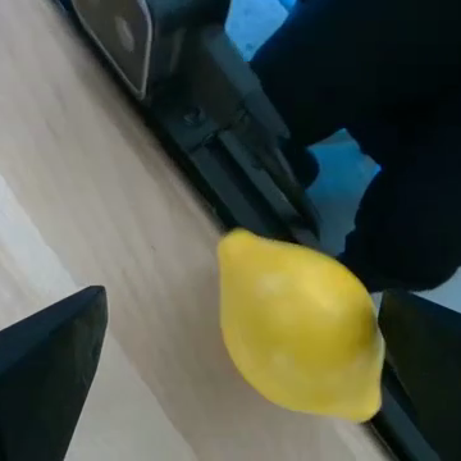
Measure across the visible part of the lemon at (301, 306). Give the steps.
Physical span ≈ 4.5 cm
Endpoints: (301, 246), (301, 411)
Span in the image = 411 − 246 = 165 px
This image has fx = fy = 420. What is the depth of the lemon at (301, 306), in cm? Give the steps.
Distance = focal length × physical span / span in the image = 420 × 4.5 / 165 = 11.5 cm
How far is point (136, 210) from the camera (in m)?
0.15
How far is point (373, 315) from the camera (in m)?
0.10
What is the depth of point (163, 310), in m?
0.14
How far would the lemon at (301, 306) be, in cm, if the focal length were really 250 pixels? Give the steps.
Distance = focal length × physical span / span in the image = 250 × 4.5 / 165 = 6.8 cm
